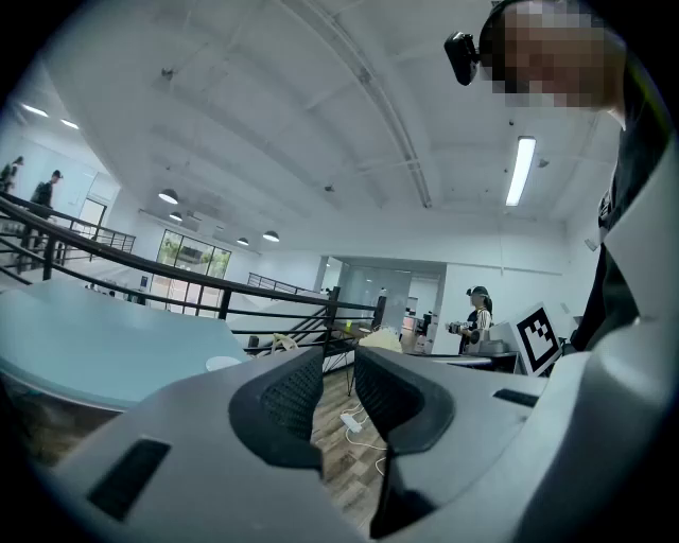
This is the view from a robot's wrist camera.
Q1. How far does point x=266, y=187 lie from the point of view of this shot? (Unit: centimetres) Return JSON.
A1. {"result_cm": 404}

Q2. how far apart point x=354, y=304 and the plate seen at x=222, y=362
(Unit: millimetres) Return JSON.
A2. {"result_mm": 2230}

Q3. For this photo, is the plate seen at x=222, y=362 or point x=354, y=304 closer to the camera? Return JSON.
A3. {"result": "plate seen at x=222, y=362"}

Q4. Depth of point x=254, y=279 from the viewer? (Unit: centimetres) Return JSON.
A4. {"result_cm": 629}

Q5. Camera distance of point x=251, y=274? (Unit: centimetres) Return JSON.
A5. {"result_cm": 635}

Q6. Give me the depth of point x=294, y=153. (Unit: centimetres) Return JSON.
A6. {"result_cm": 289}

